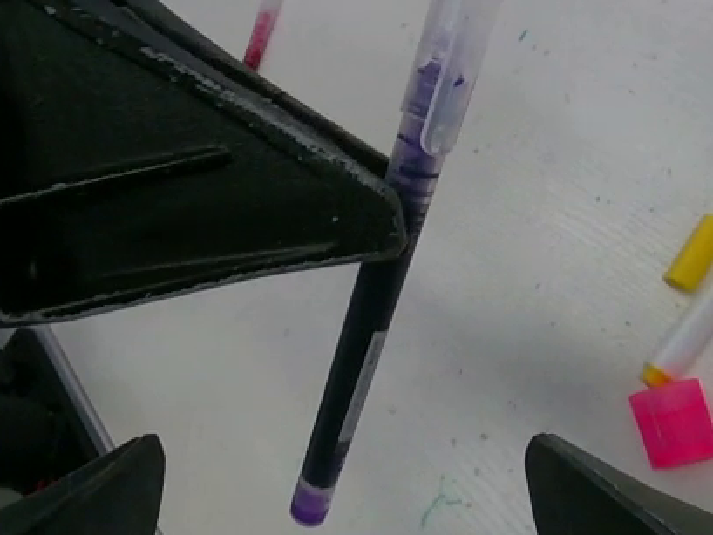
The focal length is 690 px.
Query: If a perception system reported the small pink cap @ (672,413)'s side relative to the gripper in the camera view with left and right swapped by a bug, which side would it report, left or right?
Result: left
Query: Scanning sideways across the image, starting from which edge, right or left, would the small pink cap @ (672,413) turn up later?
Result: left
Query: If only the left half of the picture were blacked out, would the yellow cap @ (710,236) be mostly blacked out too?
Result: no
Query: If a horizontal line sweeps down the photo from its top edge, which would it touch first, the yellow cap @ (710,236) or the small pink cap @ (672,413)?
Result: the yellow cap
